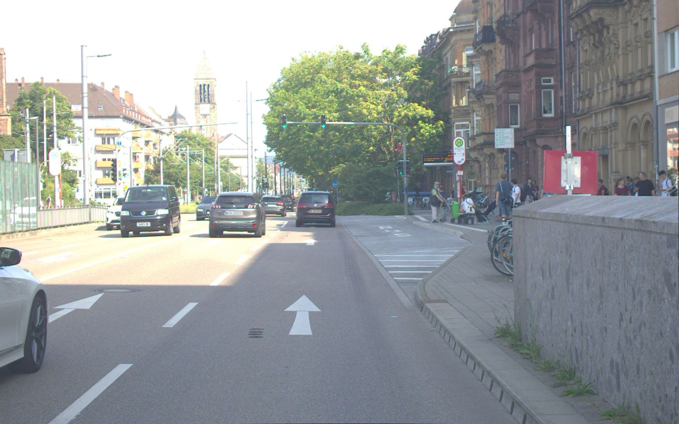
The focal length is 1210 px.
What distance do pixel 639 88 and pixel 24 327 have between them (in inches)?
1714

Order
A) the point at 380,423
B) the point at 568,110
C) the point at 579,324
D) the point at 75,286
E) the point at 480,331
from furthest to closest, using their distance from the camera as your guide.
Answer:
the point at 568,110
the point at 75,286
the point at 480,331
the point at 579,324
the point at 380,423

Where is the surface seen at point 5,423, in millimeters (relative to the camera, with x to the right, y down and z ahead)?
(-2225, 1440, 8129)

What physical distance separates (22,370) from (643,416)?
15.9 ft

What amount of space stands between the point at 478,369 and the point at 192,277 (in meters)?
11.7

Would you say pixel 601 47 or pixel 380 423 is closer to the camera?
pixel 380 423

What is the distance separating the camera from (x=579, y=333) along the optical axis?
913 cm

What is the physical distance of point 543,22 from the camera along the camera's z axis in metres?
72.3

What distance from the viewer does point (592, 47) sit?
5885cm

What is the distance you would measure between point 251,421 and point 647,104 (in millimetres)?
43080

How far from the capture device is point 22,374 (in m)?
9.49

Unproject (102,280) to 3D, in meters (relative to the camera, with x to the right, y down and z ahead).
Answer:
(-4.02, 1.24, 20.77)

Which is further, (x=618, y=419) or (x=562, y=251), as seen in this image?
(x=562, y=251)

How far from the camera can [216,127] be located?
70.4m

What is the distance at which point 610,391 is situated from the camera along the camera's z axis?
26.9 feet

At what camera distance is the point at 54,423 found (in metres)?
8.21

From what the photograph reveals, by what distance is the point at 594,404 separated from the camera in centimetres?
826

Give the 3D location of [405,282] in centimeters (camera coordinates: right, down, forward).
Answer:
(117, 128, 2088)

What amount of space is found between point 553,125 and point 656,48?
15816mm

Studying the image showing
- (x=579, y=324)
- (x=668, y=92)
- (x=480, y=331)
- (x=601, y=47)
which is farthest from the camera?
(x=601, y=47)

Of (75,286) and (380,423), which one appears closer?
(380,423)

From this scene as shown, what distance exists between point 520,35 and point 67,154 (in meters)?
32.0

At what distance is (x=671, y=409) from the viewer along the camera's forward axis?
665cm
